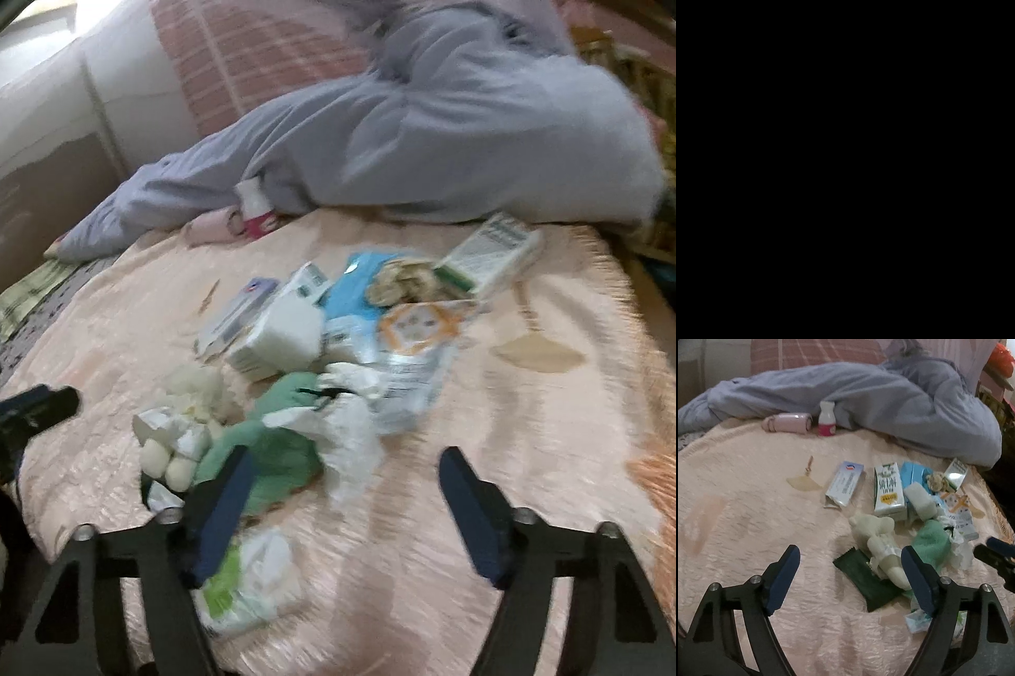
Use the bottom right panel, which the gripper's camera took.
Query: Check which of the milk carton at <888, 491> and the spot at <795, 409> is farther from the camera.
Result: spot at <795, 409>
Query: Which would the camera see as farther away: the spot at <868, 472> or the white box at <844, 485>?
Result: spot at <868, 472>
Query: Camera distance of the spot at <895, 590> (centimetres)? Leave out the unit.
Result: 16.6
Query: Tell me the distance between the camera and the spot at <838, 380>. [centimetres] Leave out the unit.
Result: 34.0
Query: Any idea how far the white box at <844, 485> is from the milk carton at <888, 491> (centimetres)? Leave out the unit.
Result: 8.0
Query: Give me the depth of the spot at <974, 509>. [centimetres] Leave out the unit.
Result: 28.9
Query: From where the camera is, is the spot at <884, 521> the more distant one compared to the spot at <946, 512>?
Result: nope
